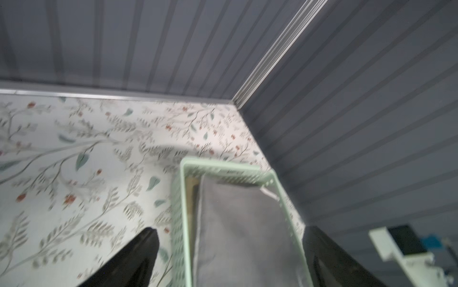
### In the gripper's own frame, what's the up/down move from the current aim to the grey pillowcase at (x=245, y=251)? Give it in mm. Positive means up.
-178

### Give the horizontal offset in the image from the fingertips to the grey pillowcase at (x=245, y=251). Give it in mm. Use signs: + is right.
+28

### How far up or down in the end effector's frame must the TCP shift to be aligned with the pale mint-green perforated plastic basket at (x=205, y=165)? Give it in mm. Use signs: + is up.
-90

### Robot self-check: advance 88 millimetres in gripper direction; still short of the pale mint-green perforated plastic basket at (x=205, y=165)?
yes

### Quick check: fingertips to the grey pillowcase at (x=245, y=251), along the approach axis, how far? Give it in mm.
97

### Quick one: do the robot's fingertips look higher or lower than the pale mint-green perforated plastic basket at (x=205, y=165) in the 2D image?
lower

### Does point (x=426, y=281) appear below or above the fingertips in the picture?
below

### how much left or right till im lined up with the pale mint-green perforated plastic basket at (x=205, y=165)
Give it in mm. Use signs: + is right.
-44

